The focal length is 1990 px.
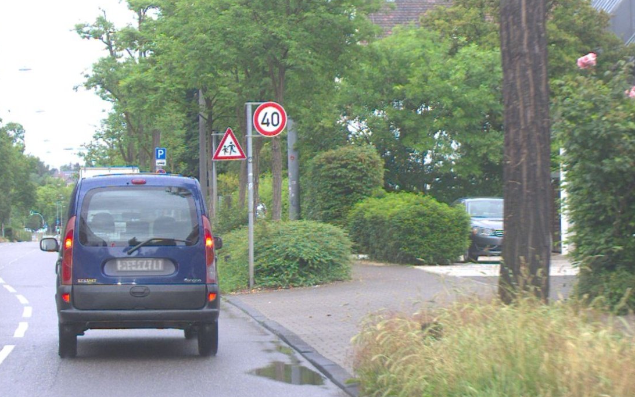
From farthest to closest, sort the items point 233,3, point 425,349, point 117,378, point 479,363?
1. point 233,3
2. point 117,378
3. point 425,349
4. point 479,363

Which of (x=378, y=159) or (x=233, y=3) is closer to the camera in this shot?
(x=233, y=3)

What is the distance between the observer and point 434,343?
13.6 metres

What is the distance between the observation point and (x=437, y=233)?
40840 millimetres

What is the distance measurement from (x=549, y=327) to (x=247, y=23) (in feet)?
79.5

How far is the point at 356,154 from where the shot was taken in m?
53.2

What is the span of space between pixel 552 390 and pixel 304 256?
2250 centimetres

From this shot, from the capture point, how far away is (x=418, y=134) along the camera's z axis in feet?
192

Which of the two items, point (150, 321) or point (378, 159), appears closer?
point (150, 321)

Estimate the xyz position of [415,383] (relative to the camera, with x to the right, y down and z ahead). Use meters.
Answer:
(0.69, 1.29, 14.09)

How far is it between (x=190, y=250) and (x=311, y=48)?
16650 mm

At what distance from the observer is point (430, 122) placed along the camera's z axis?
2255 inches

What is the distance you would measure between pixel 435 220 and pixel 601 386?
29.2 metres

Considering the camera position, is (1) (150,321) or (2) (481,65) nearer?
(1) (150,321)

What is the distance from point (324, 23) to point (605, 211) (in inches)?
437

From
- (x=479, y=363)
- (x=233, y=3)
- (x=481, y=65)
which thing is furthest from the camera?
(x=481, y=65)

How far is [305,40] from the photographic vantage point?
116 ft

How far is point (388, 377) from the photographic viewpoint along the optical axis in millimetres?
15296

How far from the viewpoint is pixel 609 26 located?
61.2 m

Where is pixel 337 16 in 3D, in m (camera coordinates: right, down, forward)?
(0.35, -3.23, 35.68)

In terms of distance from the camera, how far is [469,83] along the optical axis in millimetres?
57179

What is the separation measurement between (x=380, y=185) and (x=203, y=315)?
112 ft

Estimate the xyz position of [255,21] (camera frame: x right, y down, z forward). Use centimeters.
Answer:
(-111, -319, 3605)
